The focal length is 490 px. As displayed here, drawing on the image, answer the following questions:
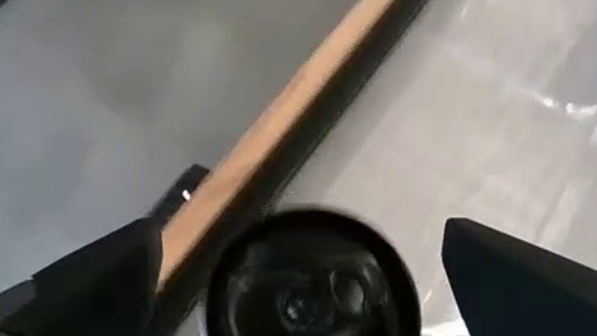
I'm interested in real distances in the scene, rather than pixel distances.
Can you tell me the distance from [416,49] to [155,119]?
104.9cm

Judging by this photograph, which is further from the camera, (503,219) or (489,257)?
(503,219)

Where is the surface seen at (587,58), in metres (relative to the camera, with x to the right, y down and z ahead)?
(0.196, -0.074, 0.345)

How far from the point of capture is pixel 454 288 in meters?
0.105

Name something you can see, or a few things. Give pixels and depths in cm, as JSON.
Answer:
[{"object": "wooden rail", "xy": [292, 122], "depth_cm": 30.5}]

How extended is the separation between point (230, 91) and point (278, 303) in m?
1.246

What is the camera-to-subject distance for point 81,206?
1186 mm

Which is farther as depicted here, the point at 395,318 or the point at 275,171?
the point at 275,171

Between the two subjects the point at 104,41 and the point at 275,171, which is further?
the point at 104,41

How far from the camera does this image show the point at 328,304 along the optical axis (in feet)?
0.386

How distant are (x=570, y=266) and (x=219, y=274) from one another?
0.241ft

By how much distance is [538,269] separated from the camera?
8.2 centimetres

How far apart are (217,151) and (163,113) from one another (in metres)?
0.192

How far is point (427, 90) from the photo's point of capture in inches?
13.11

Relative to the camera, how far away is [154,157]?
1243 mm

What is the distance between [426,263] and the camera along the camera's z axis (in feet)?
0.931

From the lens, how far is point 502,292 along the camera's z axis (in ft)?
0.290

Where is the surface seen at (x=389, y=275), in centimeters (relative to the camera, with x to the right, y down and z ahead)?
(2.2, 2.6, 12.0)
